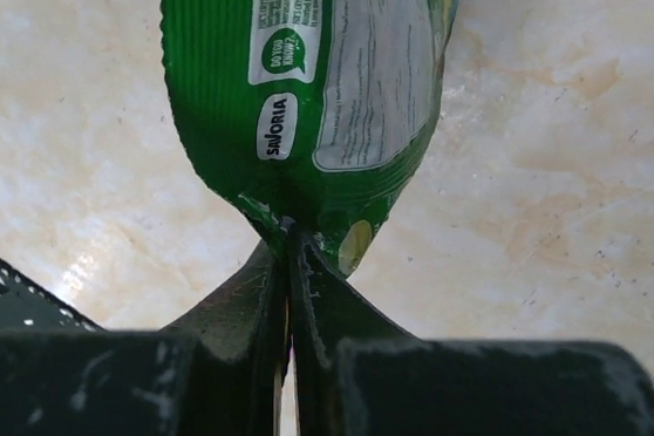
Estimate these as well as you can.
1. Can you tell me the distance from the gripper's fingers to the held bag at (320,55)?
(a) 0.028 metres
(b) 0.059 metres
b
